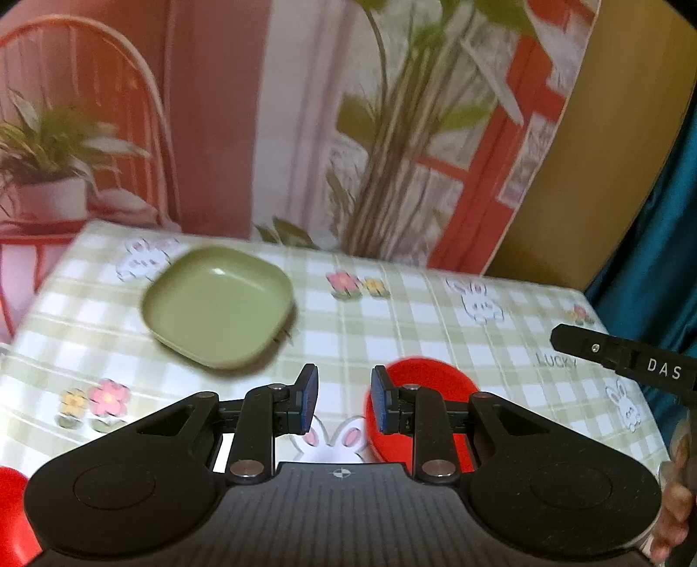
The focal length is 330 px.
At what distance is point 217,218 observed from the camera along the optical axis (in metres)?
0.461

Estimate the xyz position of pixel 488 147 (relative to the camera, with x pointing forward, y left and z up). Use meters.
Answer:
(0.386, -0.203, 0.202)

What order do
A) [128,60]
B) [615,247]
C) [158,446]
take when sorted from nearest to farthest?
[158,446] → [128,60] → [615,247]

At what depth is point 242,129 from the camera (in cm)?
35.4

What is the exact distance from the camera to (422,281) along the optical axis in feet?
1.539

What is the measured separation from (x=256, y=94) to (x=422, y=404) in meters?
0.368

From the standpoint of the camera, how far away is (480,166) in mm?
408

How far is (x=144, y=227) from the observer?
44.9 cm

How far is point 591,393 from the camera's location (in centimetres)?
36.8

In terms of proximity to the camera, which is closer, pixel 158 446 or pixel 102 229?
pixel 158 446

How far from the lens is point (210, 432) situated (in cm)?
7.8

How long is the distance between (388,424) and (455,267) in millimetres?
483

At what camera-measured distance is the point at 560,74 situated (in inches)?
11.50

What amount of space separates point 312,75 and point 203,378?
1.124ft

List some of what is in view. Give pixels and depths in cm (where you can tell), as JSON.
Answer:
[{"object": "checked tablecloth", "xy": [436, 336], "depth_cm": 39.3}, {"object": "green square plate", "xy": [218, 305], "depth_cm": 34.4}, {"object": "red bowl", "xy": [425, 382]}]

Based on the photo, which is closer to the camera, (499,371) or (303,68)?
(303,68)

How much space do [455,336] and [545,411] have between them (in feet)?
0.522

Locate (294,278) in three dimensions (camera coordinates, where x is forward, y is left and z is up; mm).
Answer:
(414, 59, 20)
